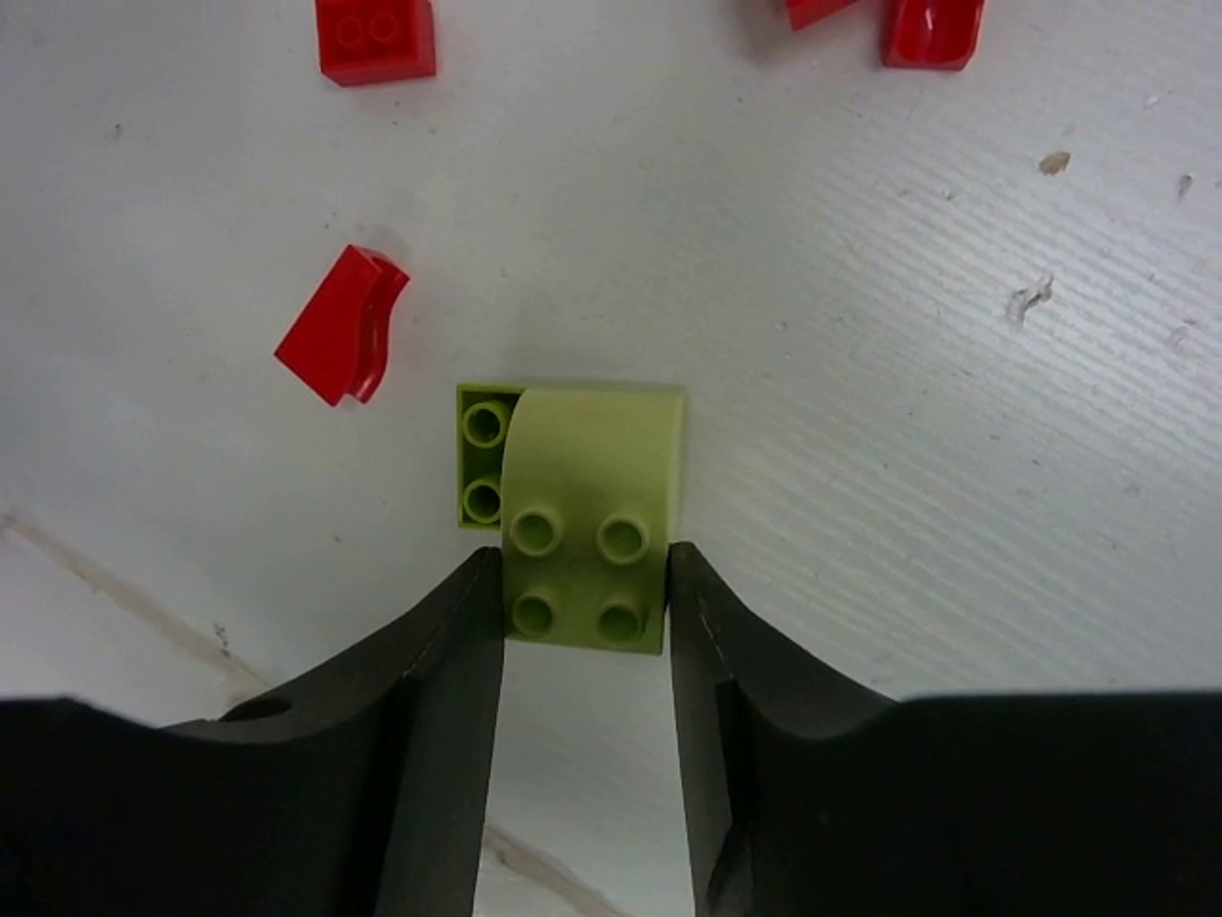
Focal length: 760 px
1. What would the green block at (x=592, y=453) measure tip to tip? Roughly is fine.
approximately 5 cm
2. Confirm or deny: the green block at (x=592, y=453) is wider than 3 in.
no
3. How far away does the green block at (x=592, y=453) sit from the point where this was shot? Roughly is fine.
approximately 14 cm
